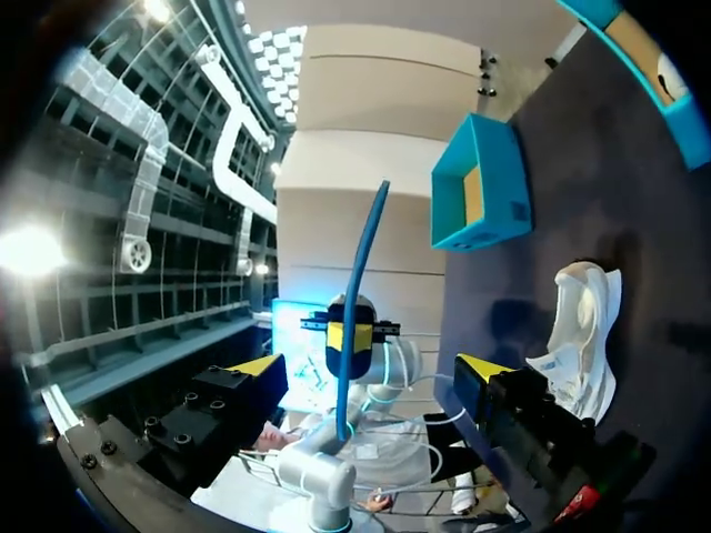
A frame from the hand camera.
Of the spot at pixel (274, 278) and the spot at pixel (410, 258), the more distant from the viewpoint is the spot at pixel (274, 278).
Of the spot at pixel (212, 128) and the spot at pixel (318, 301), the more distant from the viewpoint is the spot at pixel (212, 128).
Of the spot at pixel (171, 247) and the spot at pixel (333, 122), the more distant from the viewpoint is the spot at pixel (171, 247).
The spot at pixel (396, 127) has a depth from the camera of 1.9 metres.
